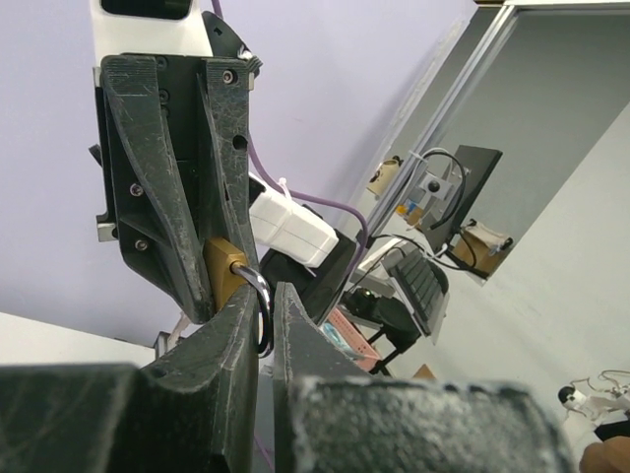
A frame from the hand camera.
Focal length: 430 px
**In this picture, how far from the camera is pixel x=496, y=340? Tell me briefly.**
Measured from the camera, pixel x=496, y=340 is 254.3 centimeters away.

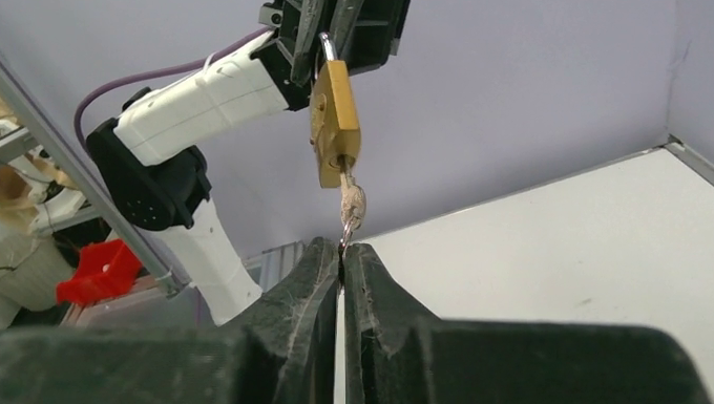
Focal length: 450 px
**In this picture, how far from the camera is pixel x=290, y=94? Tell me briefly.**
Measured from the camera, pixel x=290, y=94 is 36.4 centimeters away.

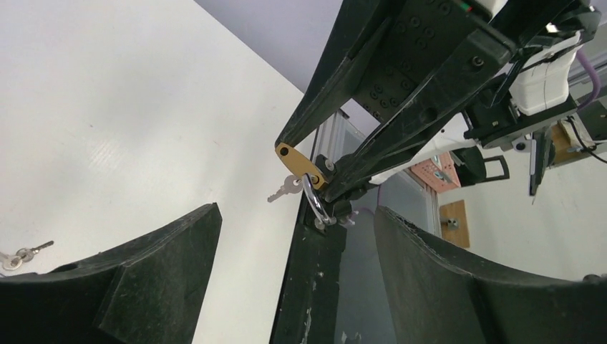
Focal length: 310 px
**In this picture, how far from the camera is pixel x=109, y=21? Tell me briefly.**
Measured from the camera, pixel x=109, y=21 is 51.9 centimeters away.

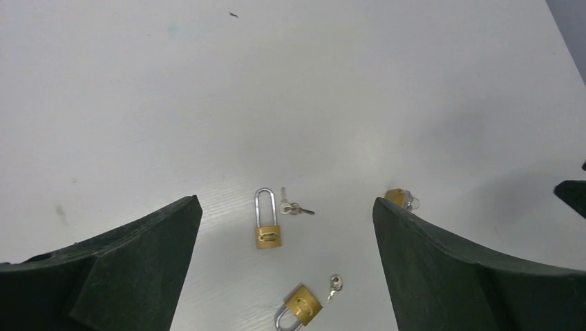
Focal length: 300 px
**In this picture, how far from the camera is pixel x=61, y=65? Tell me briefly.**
Measured from the camera, pixel x=61, y=65 is 35.2 centimeters away.

